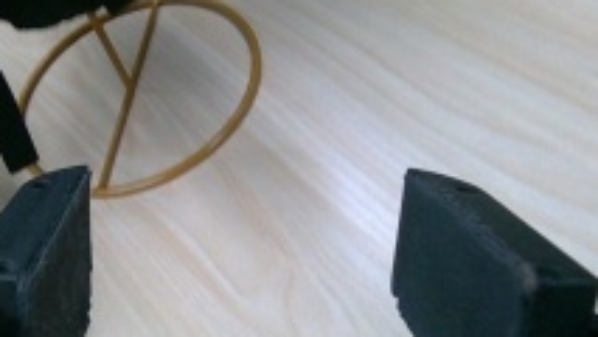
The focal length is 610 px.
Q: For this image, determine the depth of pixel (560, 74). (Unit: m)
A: 0.316
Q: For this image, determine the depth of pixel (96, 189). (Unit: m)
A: 0.319
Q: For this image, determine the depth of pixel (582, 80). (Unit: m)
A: 0.313
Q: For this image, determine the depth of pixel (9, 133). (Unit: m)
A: 0.272
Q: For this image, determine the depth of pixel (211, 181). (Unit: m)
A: 0.315
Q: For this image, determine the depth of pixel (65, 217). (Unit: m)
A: 0.080
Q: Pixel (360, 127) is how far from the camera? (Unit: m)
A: 0.319
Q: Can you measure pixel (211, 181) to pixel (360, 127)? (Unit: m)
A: 0.080
